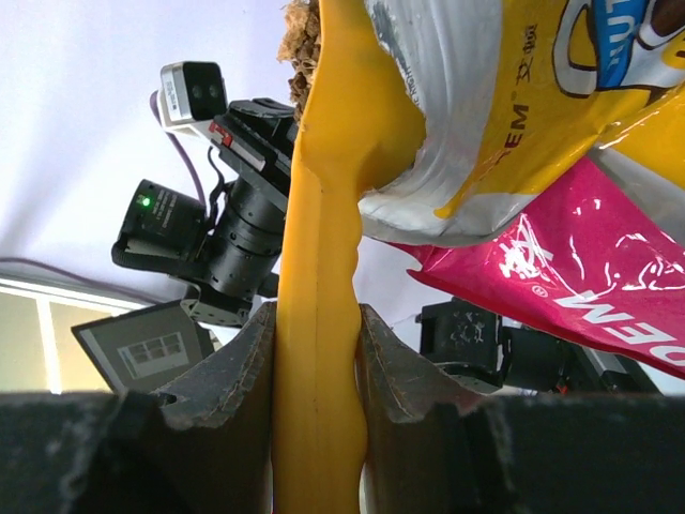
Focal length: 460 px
**How big is the depth gap between the surface at (466, 329) and the yellow scoop at (322, 161)?
A. 324.8cm
B. 31.5cm
C. 68.6cm
D. 149.2cm**
B.

**How big is the depth gap between the surface at (243, 226) and the surface at (308, 304)?
A. 22.5cm
B. 34.8cm**
A.

**How big is the depth gap between the surface at (49, 278) and the surface at (383, 327)?
A. 34.8cm
B. 72.4cm**
B.

**How big is the depth gap between the surface at (448, 203) and the surface at (356, 194)?
A. 2.2cm
B. 3.3cm**
A.

**Could you work out the distance between the surface at (49, 278) and the yellow scoop at (322, 161)?
A. 162.4cm
B. 89.4cm**
B.

**Estimate, in the real 3D scene, the distance from the surface at (448, 203) to the surface at (466, 329).
A. 31.5cm
B. 16.2cm**
A.

